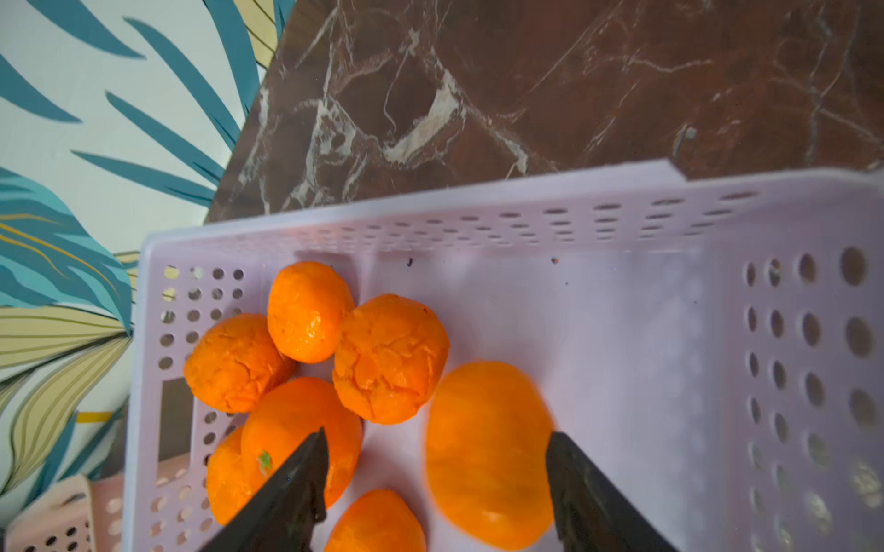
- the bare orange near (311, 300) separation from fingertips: 12 centimeters
